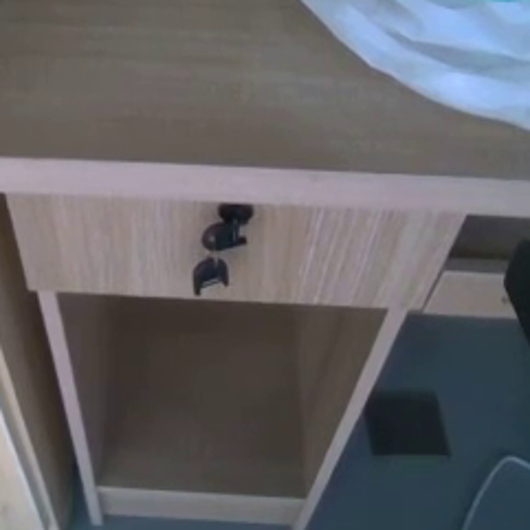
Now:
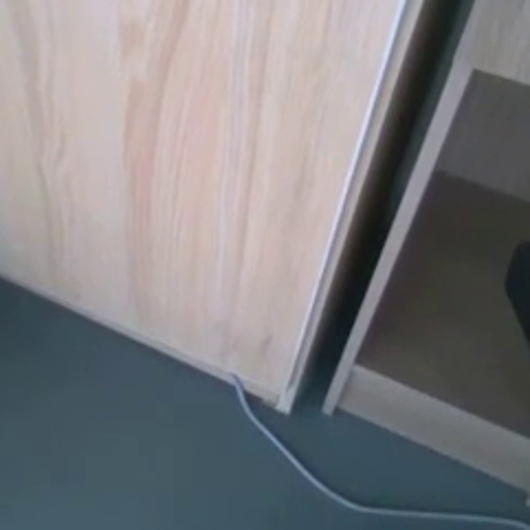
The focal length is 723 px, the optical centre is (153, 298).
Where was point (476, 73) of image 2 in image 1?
[58, 294]
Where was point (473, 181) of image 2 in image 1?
hidden
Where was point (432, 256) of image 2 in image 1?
[142, 343]
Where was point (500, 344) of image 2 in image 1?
[221, 411]
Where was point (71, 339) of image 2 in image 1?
out of view
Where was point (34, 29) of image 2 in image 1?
out of view
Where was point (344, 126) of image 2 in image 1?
out of view
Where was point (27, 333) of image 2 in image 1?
out of view
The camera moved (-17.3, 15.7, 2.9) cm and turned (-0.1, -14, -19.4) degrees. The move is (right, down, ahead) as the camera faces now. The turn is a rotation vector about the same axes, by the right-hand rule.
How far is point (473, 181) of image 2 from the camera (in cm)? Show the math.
In image 1: hidden, so can't triangulate
Depth by eye ≈ 103.8 cm
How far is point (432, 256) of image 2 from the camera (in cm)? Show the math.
In image 1: (142, 343)
Lens distortion: small
Without the rotation = (142, 343) rotated by (0.1, 14, 19.4) degrees = (303, 367)
Disparity in x = 303 - 432 = -129 px
Pixels from centre = 303 - 153 = 150 px
Depth = (focal length * move right - pixels from centre * move ahead) / disparity = (723 * (-17.3) - 150 * 2.9) / (-129) = (-12507.9 - 435) / (-129) = -12942.9 / (-129) = 100.3 cm
